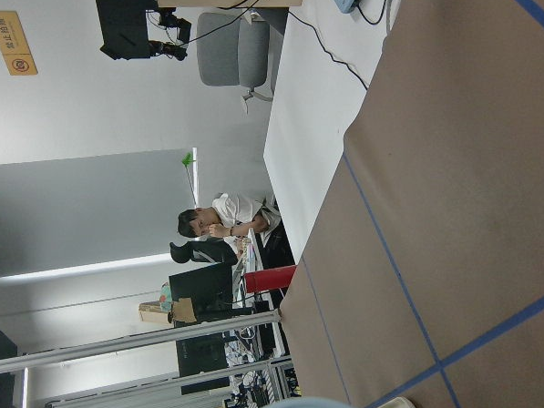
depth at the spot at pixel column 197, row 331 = 1.335 m
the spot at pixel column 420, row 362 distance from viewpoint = 0.626 m
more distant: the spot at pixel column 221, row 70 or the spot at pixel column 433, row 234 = the spot at pixel column 221, row 70
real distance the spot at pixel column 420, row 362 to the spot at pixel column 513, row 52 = 0.443 m
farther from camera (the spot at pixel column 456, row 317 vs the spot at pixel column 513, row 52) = the spot at pixel column 456, row 317
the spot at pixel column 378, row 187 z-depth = 0.684 m
